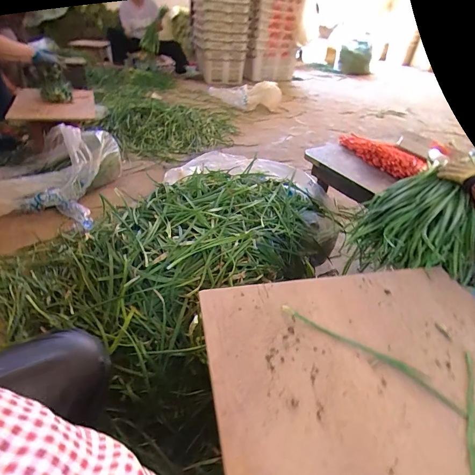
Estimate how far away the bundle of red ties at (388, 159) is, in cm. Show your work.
Endpoints: (341, 135), (418, 173)
True size ≈ 27.6 cm
Apparent size = √((418 − 341)² + (173 − 135)²) = 86 px
Focal length ≈ 310 px
Depth = focal length × true size ÷ apparent size = 310 × 27.6 ÷ 86 = 99.5 cm
